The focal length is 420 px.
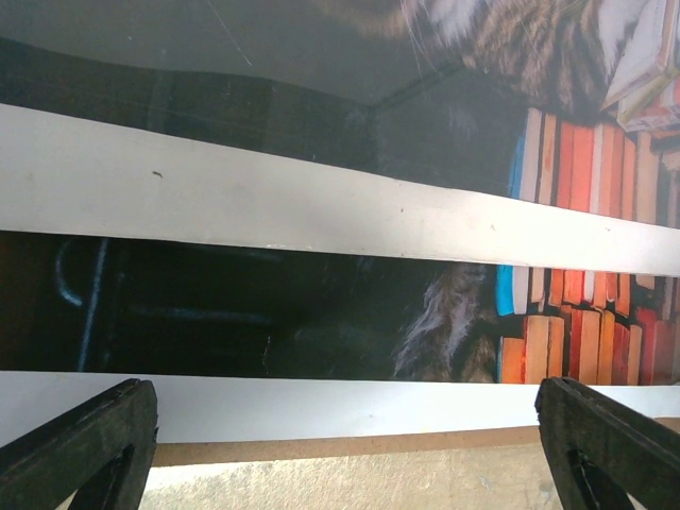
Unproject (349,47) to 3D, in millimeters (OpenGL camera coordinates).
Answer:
(2, 62, -123)

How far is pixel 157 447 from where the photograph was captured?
0.336 feet

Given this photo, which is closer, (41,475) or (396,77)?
(41,475)

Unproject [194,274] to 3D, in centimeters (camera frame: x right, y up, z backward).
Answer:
(-3.6, -0.5, -10.3)

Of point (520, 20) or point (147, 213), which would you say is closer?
point (147, 213)

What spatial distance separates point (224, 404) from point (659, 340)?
0.734 ft

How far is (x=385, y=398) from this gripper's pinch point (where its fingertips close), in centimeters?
4.0

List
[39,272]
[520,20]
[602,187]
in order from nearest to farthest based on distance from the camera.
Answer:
[39,272] → [520,20] → [602,187]

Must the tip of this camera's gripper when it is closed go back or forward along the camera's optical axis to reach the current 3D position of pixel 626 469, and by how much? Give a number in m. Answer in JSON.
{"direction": "back", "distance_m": 0.030}

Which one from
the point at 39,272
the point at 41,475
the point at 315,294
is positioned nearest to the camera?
the point at 41,475

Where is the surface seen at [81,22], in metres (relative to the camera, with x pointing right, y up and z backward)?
(-0.058, 0.052, -0.091)

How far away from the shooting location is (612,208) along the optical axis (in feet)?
0.631

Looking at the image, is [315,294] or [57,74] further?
[315,294]

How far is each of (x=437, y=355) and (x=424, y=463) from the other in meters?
0.040

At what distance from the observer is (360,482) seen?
0.133 meters

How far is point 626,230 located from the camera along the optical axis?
7.79 inches

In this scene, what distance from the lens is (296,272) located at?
11.6 cm

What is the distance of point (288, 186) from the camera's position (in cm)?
11.4

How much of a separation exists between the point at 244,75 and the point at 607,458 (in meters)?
0.114

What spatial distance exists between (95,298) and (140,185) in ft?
0.091

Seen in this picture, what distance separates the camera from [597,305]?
7.36 inches

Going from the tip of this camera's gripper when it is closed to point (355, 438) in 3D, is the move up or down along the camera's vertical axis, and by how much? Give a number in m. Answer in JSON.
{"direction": "down", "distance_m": 0.023}

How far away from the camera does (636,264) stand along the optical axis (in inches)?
7.99

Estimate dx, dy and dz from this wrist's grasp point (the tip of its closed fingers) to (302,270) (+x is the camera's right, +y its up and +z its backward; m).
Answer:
(-0.012, 0.030, -0.021)

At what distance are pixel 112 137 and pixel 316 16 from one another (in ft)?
0.216

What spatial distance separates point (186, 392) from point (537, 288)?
0.444 feet

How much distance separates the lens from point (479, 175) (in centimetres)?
15.0
